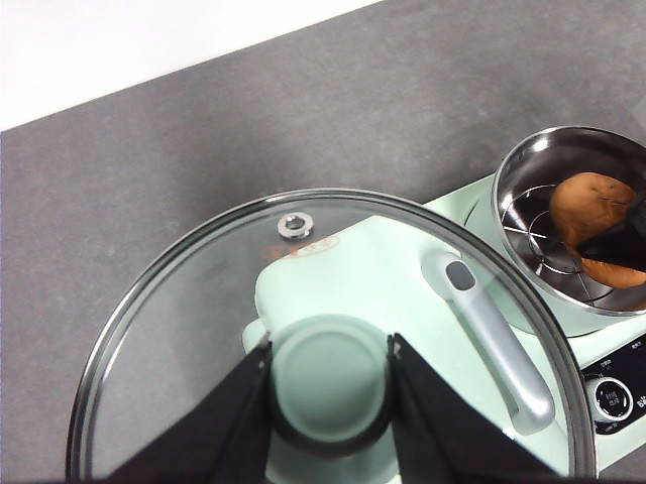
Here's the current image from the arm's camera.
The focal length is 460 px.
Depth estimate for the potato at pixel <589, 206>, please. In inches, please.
13.9 in
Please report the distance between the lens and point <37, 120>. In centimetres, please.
53.6 cm
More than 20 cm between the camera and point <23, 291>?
yes
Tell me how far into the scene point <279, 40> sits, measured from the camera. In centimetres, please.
59.8 cm
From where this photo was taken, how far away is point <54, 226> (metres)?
0.483 m
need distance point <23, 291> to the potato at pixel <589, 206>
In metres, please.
0.517 m
